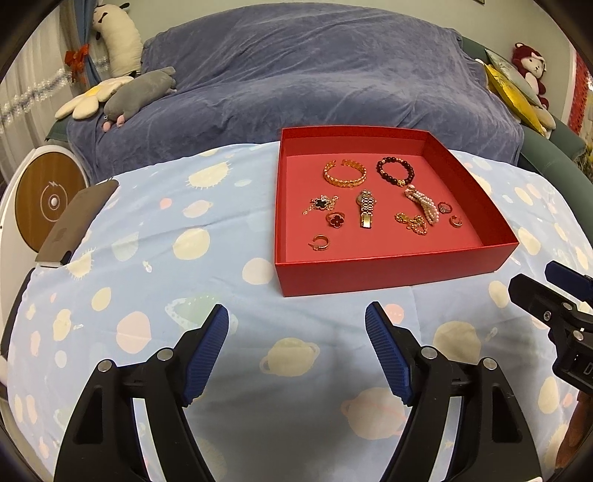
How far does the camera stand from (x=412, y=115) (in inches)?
26.04

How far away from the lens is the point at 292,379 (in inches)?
5.86

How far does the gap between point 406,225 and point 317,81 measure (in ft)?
2.511

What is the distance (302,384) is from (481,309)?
183 mm

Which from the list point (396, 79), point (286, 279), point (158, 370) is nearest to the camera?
point (158, 370)

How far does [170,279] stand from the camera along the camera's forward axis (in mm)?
207

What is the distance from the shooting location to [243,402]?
13.7 centimetres

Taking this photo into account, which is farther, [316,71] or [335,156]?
[316,71]

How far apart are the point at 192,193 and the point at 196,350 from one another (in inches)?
10.67

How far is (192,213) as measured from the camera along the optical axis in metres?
0.267

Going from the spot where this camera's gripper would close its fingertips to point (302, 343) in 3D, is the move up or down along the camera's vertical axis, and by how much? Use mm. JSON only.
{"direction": "down", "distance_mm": 37}

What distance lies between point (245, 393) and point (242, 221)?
0.178 metres

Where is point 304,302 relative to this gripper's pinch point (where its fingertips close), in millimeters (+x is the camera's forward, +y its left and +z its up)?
(58, -6, -10)

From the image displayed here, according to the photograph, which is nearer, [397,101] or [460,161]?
[460,161]

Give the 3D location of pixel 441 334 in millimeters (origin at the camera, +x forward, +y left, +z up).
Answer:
(159, -123, -73)

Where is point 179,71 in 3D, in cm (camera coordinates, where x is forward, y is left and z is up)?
(88.8, 68.3, 102.0)

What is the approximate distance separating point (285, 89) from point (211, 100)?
28.2 cm

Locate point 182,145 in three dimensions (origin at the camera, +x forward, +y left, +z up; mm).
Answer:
(729, 436, 392)

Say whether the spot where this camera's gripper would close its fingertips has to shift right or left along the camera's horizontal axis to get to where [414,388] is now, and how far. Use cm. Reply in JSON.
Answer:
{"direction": "right", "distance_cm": 4.0}

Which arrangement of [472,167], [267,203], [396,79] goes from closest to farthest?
[267,203]
[472,167]
[396,79]

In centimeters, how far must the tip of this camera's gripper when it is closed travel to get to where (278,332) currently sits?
5.4

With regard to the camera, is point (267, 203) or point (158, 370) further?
point (267, 203)

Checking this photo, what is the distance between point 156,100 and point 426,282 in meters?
1.257

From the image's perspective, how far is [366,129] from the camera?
0.302 metres

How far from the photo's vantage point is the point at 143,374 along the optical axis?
5.7 cm

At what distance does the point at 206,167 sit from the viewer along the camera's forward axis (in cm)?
33.2

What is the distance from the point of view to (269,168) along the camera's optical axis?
319 mm
